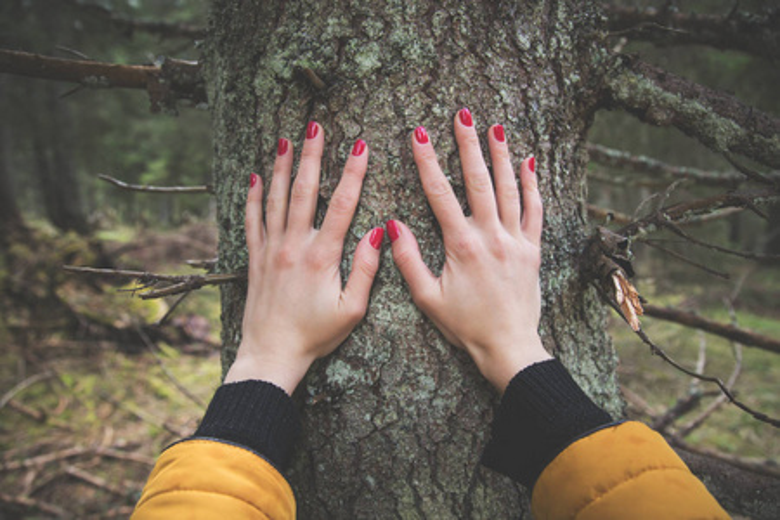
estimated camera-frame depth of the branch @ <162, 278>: 32.0 cm
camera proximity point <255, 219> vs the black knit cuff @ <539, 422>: the black knit cuff @ <539, 422>
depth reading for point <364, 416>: 33.7 cm
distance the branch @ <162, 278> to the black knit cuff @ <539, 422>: 27.4 cm
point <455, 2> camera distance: 34.0 cm
